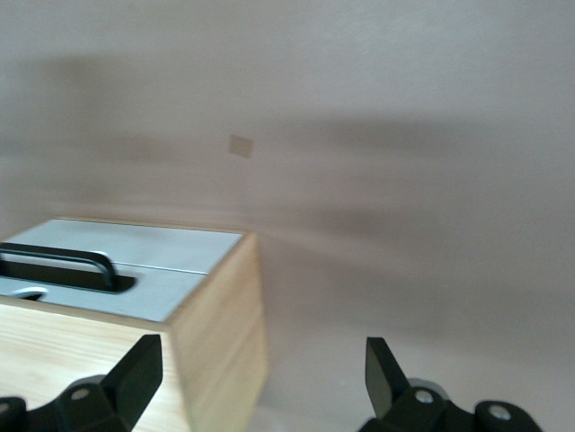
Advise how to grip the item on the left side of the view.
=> Close the gripper around the raised bar of the black handle and pull gently.
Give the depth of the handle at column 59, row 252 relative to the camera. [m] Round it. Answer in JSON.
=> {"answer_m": 0.36}
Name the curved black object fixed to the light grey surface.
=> A handle
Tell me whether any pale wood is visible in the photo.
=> Yes, it is.
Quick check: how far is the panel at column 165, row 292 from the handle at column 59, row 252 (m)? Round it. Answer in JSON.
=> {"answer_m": 0.13}
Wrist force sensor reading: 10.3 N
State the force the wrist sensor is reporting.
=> 10.3 N
